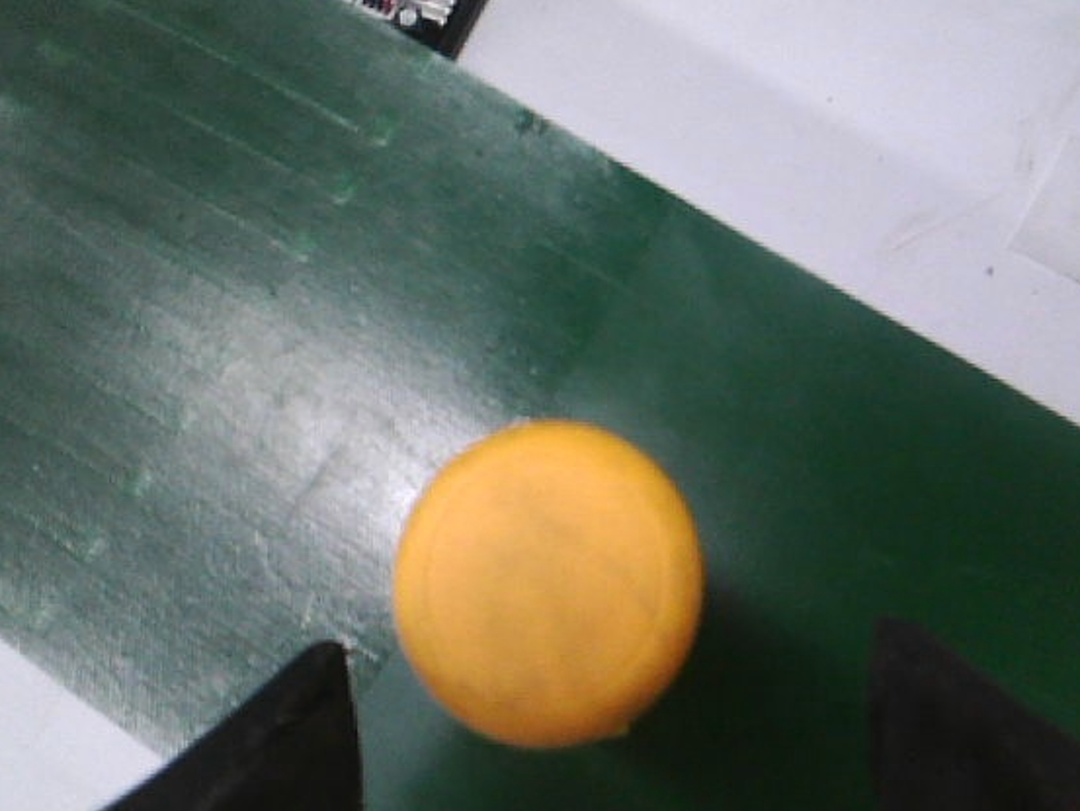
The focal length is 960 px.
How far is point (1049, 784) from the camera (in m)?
0.078
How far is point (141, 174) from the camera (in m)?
0.207
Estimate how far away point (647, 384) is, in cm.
19.6
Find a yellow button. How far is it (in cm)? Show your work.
Location: (549, 565)
Edges: (548, 421), (548, 745)
Size in the image = 745 - 421 = 324 px
Physical size ≈ 4.0 cm
Distance from the camera = focal length × physical size / size in the image = 960 × 4.0 / 324 = 11.9 cm
